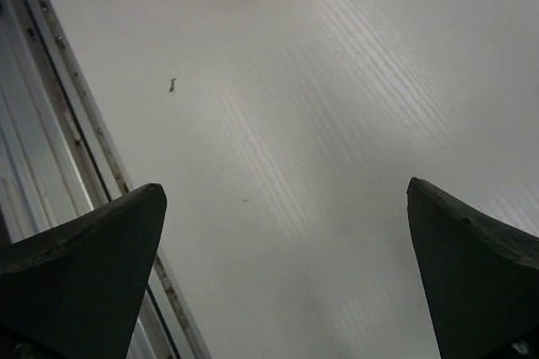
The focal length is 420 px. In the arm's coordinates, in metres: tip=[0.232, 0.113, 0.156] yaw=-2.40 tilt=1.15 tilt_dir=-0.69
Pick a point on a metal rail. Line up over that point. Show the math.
Metal rail: at (31, 124)
Spot straight below the gripper: (353, 216)
Offset right in the picture ≈ -0.297 m
Offset up in the picture ≈ 0.092 m
Picture right, in the arm's axes = (cos(yaw), sin(yaw)) = (cos(-2.40), sin(-2.40)) = (-0.737, -0.675)
Picture up, in the arm's axes = (-sin(yaw), cos(yaw)) = (0.675, -0.737)
Move = offset right · picture right + offset up · picture up = -0.297 · (-0.737, -0.675) + 0.092 · (0.675, -0.737) = (0.281, 0.133) m
New position = tip + move = (0.232, 0.113) + (0.281, 0.133) = (0.513, 0.246) m
Length of the move = √(0.281² + 0.133²) = 0.311 m
Lined up already (within 0.02 m)? 0.311 ≥ 0.02, so no
